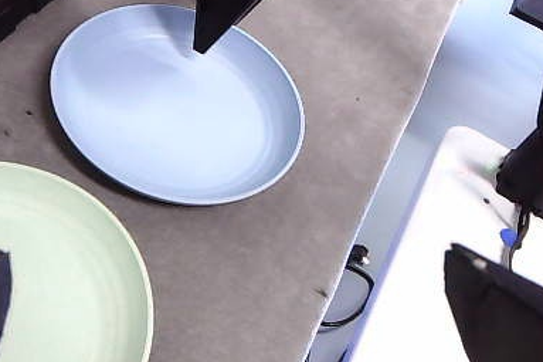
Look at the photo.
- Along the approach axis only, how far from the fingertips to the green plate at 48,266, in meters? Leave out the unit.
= 0.233
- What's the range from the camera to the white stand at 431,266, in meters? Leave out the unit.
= 0.490
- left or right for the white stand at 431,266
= right
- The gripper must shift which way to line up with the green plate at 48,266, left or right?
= left
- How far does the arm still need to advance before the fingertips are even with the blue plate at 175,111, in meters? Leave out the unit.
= 0.373
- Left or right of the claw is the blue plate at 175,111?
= left
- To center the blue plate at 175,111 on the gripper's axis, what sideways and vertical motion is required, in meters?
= 0.043 left; 0.087 down
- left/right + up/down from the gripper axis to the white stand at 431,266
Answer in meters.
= 0.154 right; 0.190 down
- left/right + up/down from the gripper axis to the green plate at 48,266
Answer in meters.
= 0.112 left; 0.143 down
